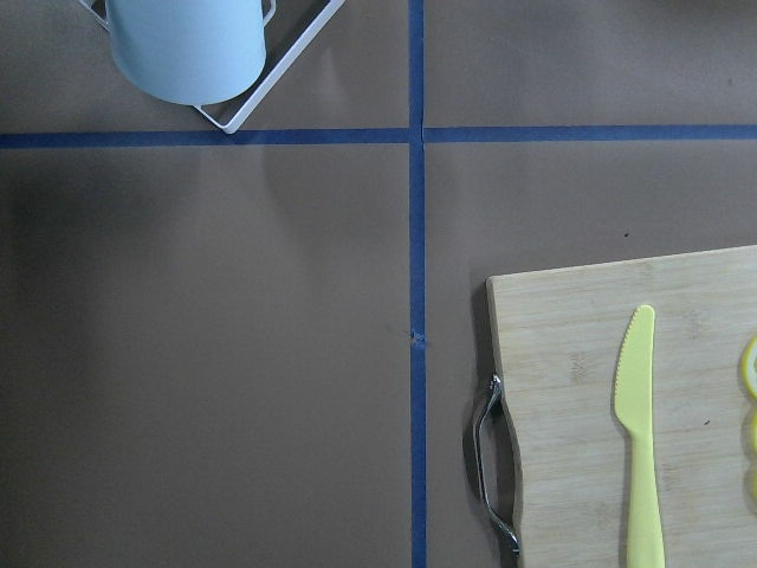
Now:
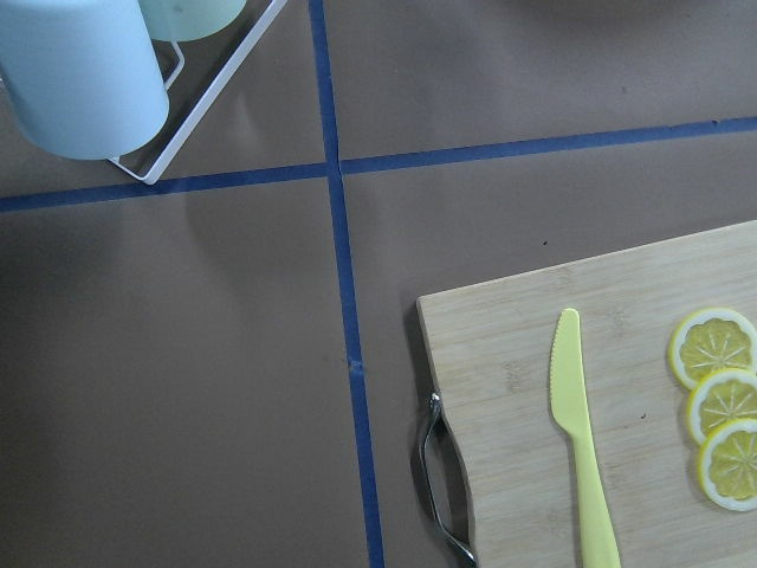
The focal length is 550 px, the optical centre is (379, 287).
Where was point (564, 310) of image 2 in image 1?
[640, 306]
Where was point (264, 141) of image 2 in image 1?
[348, 100]
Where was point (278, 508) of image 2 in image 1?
[328, 469]
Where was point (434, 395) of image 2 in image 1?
[496, 377]
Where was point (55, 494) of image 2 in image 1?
[112, 431]
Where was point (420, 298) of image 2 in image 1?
[492, 278]
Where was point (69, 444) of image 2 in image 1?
[129, 384]
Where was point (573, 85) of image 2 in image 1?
[676, 72]
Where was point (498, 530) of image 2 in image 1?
[545, 518]
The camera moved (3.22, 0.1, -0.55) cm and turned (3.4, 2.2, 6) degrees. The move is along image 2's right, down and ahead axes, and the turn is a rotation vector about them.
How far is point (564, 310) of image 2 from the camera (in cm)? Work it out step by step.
Match in image 1: (640, 306)
Lens distortion: small
With the camera's turn undone = (640, 306) rotated by (-3.4, -2.2, -6) degrees = (617, 312)
Shift in x = 617 - 564 = 53 px
Pixels from centre = 617 - 379 = 238 px
Depth = (focal length × move right - pixels from centre × move ahead) / shift = (550 × 3.22 - 238 × (-0.55)) / 53 = (1771 - (-130.9)) / 53 = 1901.9 / 53 = 35.9 cm
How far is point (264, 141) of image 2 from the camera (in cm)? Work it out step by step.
Match in image 1: (348, 100)
Lens distortion: small
With the camera's turn undone = (348, 100) rotated by (-3.4, -2.2, -6) degrees = (310, 140)
Shift in x = 310 - 264 = 46 px
Pixels from centre = 310 - 379 = -69 px
Depth = (focal length × move right - pixels from centre × move ahead) / shift = (550 × 3.22 - (-69) × (-0.55)) / 46 = (1771 - 37.95) / 46 = 1733.05 / 46 = 37.7 cm
